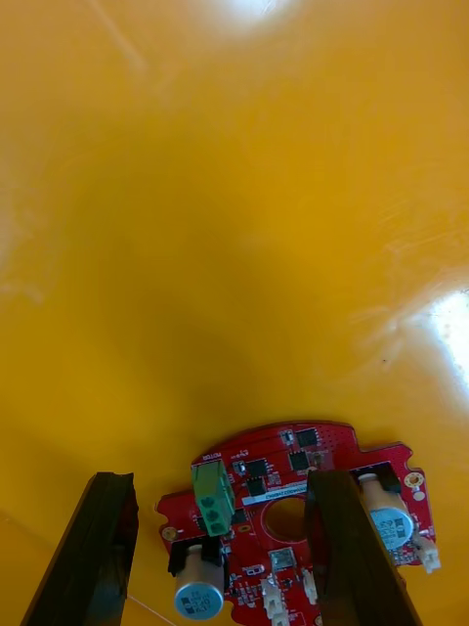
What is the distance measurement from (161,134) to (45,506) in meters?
0.128

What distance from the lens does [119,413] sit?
0.383ft

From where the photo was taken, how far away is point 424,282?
0.331 ft

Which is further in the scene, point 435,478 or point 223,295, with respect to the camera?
point 435,478

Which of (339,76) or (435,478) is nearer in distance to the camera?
(339,76)

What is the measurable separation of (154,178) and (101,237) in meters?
0.020

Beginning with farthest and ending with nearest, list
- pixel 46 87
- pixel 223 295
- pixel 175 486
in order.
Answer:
pixel 175 486
pixel 223 295
pixel 46 87

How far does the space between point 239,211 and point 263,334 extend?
0.113ft

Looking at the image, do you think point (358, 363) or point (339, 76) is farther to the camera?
point (358, 363)

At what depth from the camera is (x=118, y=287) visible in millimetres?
99

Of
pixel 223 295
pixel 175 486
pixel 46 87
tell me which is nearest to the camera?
pixel 46 87

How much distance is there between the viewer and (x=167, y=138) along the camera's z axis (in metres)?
0.085

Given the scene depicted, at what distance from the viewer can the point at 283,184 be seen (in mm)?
90

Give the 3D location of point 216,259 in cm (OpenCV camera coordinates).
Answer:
(-0.2, -1.1, 9.7)

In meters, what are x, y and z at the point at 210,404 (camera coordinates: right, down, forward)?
(-0.004, 0.030, 0.116)

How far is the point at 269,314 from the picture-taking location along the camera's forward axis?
104 mm

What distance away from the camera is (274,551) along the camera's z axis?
13.2 centimetres

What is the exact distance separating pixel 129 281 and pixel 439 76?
0.275 ft

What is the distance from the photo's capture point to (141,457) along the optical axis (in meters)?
0.125

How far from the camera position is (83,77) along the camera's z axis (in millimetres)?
79

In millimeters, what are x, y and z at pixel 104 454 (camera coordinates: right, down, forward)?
(-39, 49, 124)

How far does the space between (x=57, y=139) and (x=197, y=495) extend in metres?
0.100

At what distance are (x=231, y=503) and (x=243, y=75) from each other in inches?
4.62
